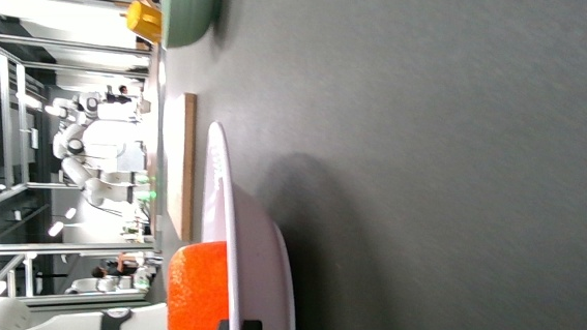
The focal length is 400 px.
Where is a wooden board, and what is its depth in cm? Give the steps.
Location: (178, 178)
Endpoints: (180, 97), (180, 238)
Apparent size = 238 − 97 = 141 px
True size ≈ 24.2 cm
Depth = focal length × true size / apparent size = 400 × 24.2 / 141 = 68.7 cm
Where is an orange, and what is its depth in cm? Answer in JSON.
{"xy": [199, 266], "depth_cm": 19.5}
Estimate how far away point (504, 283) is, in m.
0.09
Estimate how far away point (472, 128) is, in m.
0.10
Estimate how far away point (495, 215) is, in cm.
9.6
